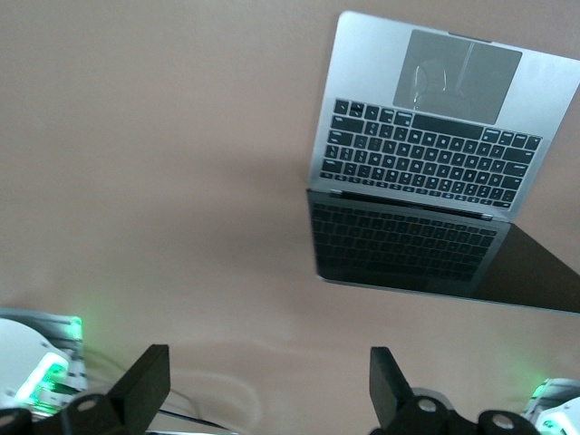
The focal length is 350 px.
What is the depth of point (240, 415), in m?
0.654
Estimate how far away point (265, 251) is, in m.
0.510
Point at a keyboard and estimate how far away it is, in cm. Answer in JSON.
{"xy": [379, 147], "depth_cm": 44.7}
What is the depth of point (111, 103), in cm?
42.1
